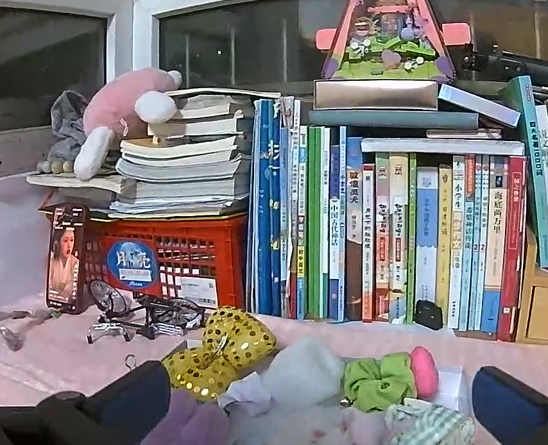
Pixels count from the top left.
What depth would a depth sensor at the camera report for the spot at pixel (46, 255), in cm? 78.2 cm.
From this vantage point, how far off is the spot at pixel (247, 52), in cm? 95.0 cm.
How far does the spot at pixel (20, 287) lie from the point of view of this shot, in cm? 73.2 cm.
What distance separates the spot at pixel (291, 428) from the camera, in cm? 31.8 cm.
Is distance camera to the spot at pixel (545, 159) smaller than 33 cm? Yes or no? No.
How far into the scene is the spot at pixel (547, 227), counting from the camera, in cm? 52.8 cm.
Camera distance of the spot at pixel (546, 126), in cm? 53.1 cm.
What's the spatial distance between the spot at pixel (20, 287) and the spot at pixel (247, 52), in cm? 62.8 cm.
